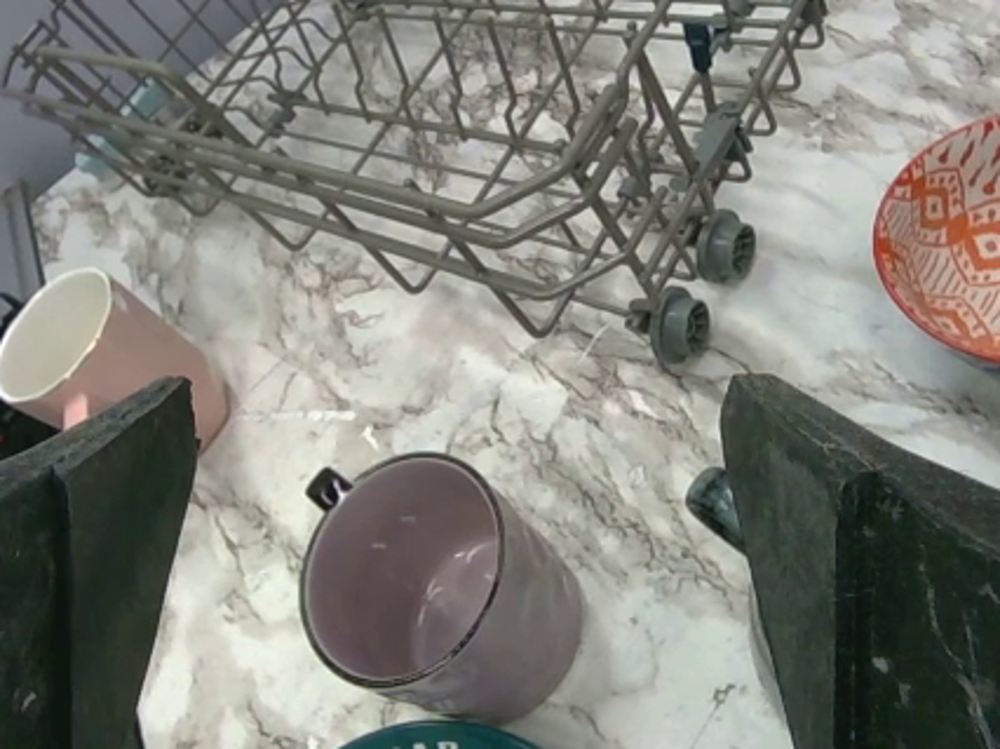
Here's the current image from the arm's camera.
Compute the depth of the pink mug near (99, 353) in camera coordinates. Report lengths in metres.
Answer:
~0.471 m
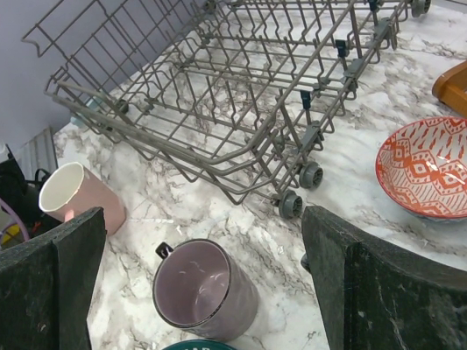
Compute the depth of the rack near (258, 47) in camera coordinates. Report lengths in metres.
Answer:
~0.677 m
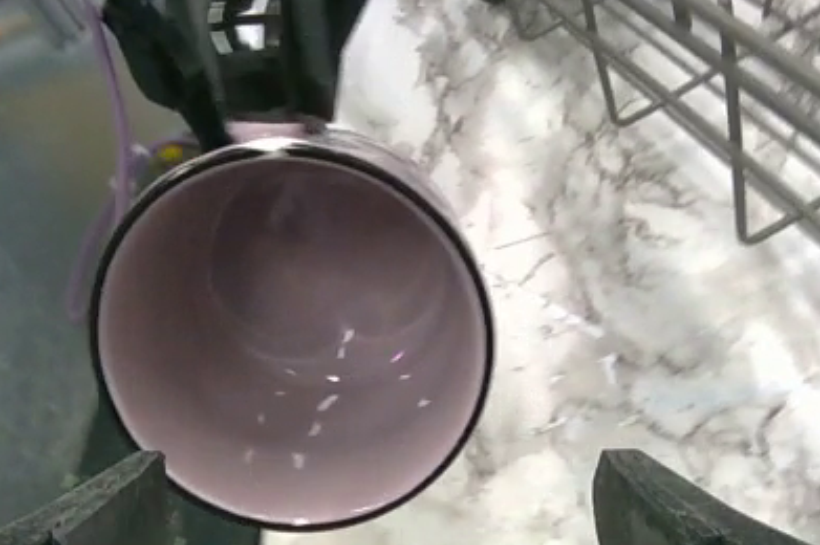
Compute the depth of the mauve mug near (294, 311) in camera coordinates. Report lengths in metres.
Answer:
~0.221 m
